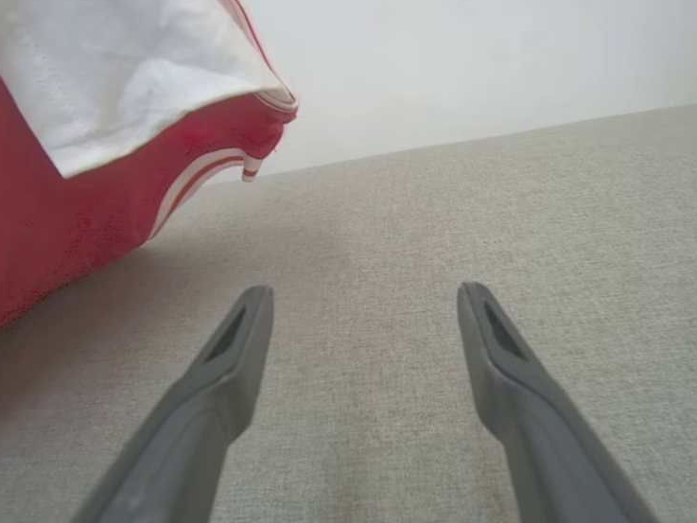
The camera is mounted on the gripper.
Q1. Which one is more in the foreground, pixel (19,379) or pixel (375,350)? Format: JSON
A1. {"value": "pixel (375,350)"}

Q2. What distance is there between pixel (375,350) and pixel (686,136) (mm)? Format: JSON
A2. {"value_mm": 324}

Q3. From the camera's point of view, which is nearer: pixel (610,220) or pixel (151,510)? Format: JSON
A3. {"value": "pixel (151,510)"}

